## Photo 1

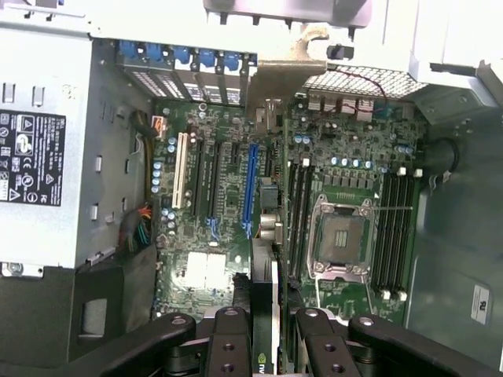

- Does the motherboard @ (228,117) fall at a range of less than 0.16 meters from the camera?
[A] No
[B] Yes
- [A] No
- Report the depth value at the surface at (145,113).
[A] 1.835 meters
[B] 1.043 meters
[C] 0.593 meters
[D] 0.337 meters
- [D] 0.337 meters
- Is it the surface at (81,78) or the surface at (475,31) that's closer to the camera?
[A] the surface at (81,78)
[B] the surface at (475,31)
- [A] the surface at (81,78)
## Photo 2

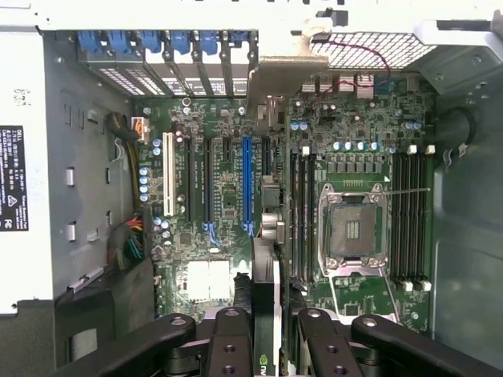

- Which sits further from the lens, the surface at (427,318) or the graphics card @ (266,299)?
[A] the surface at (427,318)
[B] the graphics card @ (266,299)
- [A] the surface at (427,318)
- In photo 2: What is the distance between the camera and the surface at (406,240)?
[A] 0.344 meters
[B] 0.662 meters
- [A] 0.344 meters
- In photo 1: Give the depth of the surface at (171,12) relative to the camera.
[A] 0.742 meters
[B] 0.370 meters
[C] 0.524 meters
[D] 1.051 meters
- [B] 0.370 meters
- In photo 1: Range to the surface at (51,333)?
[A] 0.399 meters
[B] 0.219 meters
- [B] 0.219 meters
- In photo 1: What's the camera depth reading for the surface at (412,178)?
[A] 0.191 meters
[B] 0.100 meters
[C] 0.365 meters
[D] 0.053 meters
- [C] 0.365 meters
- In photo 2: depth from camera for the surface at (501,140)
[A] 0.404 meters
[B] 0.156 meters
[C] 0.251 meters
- [C] 0.251 meters
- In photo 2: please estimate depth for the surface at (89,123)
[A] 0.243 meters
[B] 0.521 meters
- [A] 0.243 meters
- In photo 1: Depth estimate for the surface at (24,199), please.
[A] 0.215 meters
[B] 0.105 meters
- [A] 0.215 meters
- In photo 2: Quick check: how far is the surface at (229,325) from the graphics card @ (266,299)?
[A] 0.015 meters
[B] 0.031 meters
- [B] 0.031 meters
